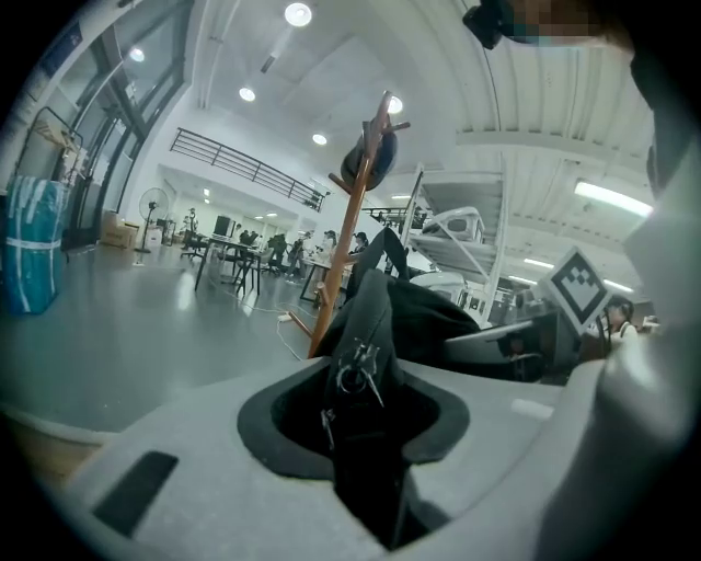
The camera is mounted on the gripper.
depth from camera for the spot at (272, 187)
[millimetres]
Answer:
Roughly 5194 mm.
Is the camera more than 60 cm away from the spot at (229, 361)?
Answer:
Yes
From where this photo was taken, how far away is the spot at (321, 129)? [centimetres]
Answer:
I'd estimate 437.3 cm.
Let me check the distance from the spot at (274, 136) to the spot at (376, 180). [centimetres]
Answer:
approx 688.2 cm
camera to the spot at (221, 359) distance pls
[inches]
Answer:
36.6 in.
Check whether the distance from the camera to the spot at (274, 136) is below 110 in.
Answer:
No
